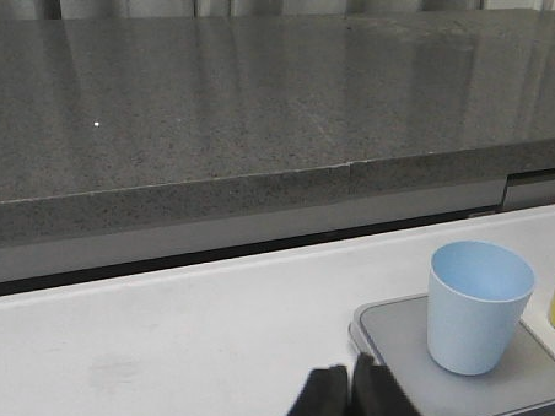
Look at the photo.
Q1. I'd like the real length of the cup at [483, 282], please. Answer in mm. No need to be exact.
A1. Around 99mm, longest side.

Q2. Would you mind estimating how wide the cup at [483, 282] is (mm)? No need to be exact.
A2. Maybe 65mm.

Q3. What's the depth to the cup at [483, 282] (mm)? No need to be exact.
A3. The depth is 459mm.

